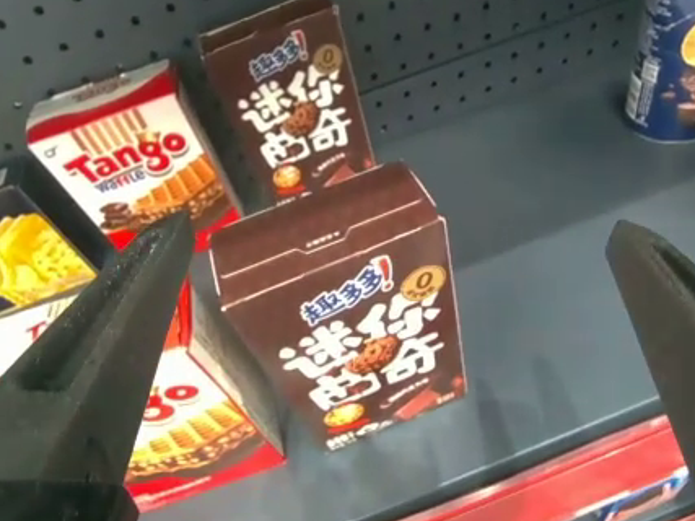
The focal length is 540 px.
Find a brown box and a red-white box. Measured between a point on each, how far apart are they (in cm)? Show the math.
Brown box: pixel (331, 266), depth ≈ 20.3 cm
Red-white box: pixel (118, 139), depth ≈ 35.2 cm
Difference in the image plane ≈ 17.0 cm
Depth difference = 35.2 - 20.3 = 14.9 cm
Total distance = sqrt(difference in the image plane^2 + depth difference^2) = sqrt(17.0^2 + 14.9^2) = 22.6 cm
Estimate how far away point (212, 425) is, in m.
0.261
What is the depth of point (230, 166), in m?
0.447
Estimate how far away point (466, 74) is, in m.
0.463
